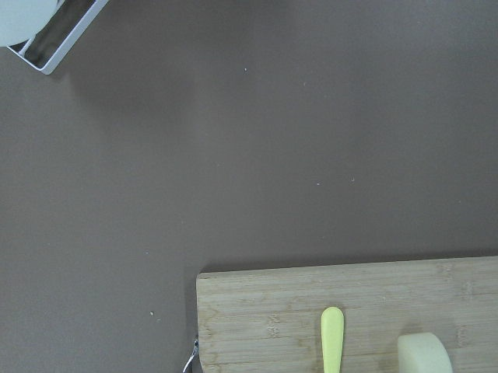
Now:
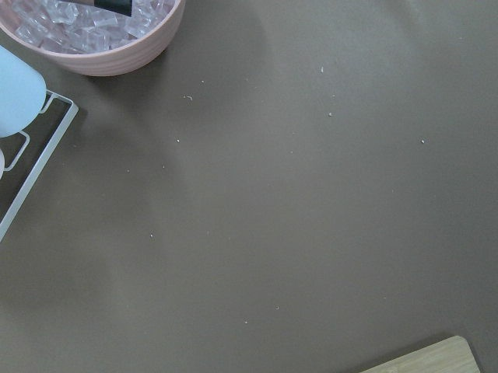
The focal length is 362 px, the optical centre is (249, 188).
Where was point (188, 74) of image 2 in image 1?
out of view
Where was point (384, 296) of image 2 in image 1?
[460, 199]
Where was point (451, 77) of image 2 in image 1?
out of view
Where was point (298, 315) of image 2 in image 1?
[371, 192]
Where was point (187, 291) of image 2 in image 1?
[268, 137]
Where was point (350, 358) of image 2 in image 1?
[407, 246]
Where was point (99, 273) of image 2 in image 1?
[183, 93]
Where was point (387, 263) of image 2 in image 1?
[476, 169]
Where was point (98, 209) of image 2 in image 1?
[195, 23]
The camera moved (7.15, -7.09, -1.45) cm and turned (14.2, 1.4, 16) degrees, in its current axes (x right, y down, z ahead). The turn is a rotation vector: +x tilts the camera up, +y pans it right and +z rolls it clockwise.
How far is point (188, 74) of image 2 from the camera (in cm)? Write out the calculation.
Same point in image 1: out of view, so can't triangulate
Estimated depth ≈ 43.3 cm
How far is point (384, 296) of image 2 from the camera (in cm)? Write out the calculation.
Same point in image 1: (460, 199)
Lens distortion: small
With the camera's turn undone = (460, 199) rotated by (-14.2, -1.4, -16) degrees = (459, 230)
Disparity in x = 459 - 384 = 75 px
Pixels from centre = 459 - 249 = 210 px
Depth = (focal length * move right - pixels from centre * move ahead) / disparity = (362 * 7.15 - 210 * (-1.45)) / 75 = (2588.3 - (-304.5)) / 75 = 2892.8 / 75 = 38.6 cm
